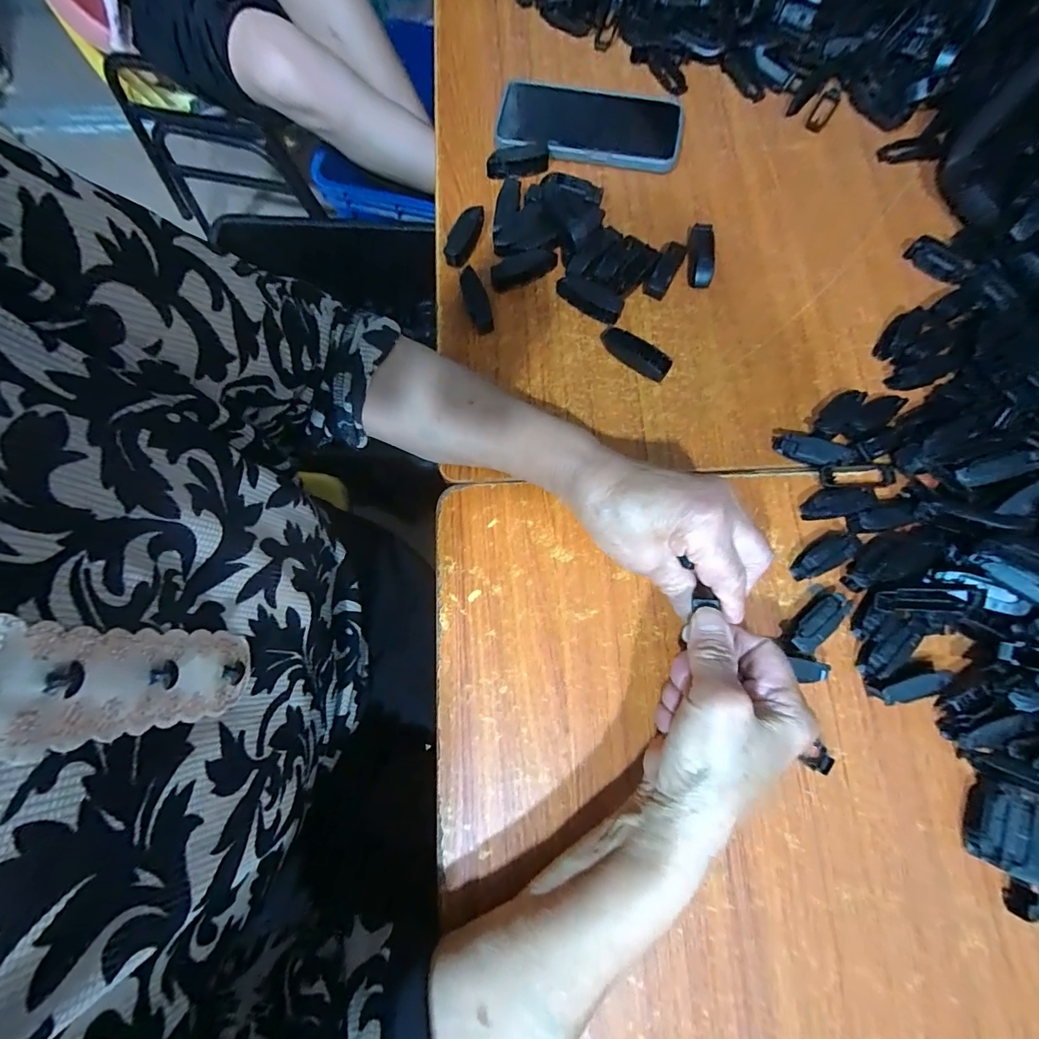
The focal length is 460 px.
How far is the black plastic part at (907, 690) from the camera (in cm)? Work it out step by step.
Edge pixels: (874, 695), (952, 674)
Actual size parallel to the image plane ≈ 5.2 cm
Apparent size = sqrt((952 - 874)^2 + (695 - 674)^2) = 81 px
Depth = focal length * actual size / apparent size = 460 * 5.2 / 81 = 29.5 cm
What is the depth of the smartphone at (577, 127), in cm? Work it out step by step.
Edge pixels: (498, 115), (681, 140)
Actual size parallel to the image plane ≈ 16.6 cm
Apparent size = sqrt((681 - 498)^2 + (140 - 115)^2) = 185 px
Depth = focal length * actual size / apparent size = 460 * 16.6 / 185 = 41.3 cm
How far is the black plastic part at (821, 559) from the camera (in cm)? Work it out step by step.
Edge pixels: (789, 571), (858, 537)
Actual size parallel to the image plane ≈ 5.3 cm
Apparent size = sqrt((858 - 789)^2 + (571 - 537)^2) = 77 px
Depth = focal length * actual size / apparent size = 460 * 5.3 / 77 = 31.7 cm
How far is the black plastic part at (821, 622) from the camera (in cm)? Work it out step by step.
Edge pixels: (842, 593), (790, 649)
Actual size parallel to the image plane ≈ 5.1 cm
Apparent size = sqrt((842 - 790)^2 + (649 - 593)^2) = 76 px
Depth = focal length * actual size / apparent size = 460 * 5.1 / 76 = 30.9 cm
